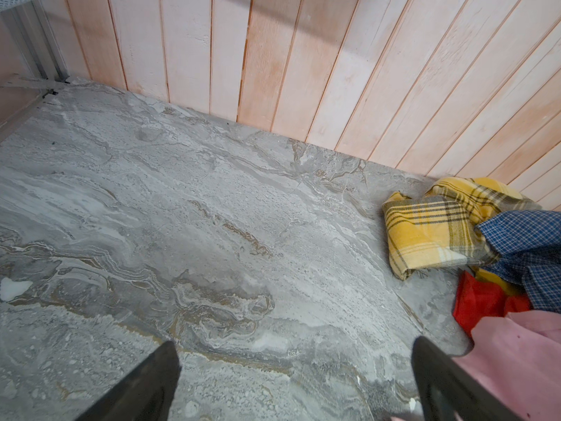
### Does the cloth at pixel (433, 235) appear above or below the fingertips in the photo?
Above.

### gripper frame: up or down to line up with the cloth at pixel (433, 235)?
Down.

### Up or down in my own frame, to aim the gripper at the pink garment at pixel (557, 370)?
Down.

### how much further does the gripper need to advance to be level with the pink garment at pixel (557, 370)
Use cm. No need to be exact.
7 cm.

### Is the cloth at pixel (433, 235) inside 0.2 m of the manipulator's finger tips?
No.

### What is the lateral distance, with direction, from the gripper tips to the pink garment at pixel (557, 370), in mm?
Right by 241 mm.

